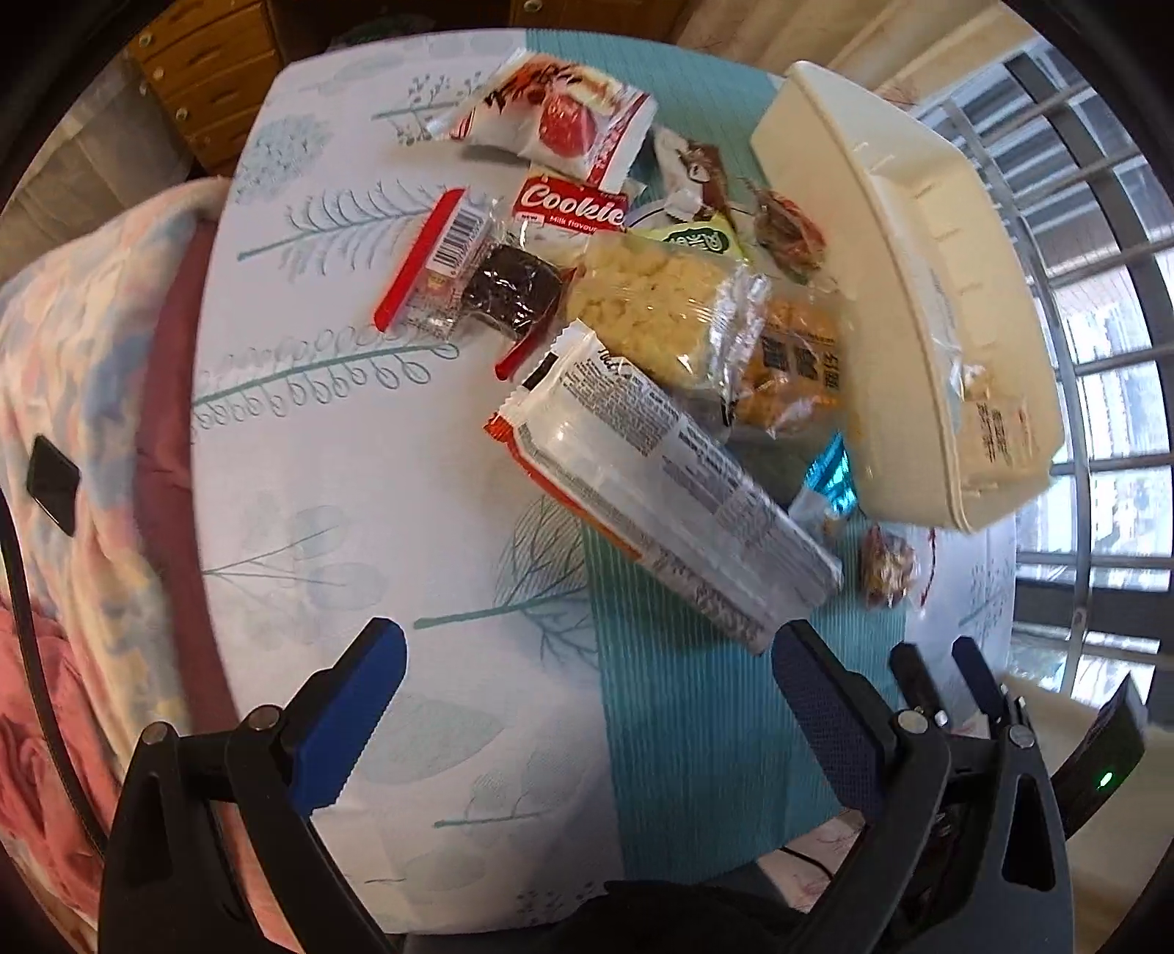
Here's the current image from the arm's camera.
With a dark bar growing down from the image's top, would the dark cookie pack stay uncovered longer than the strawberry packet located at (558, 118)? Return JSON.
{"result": "yes"}

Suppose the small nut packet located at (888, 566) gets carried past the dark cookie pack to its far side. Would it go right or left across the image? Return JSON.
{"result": "left"}

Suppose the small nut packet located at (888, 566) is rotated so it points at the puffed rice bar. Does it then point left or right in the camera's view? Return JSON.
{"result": "left"}

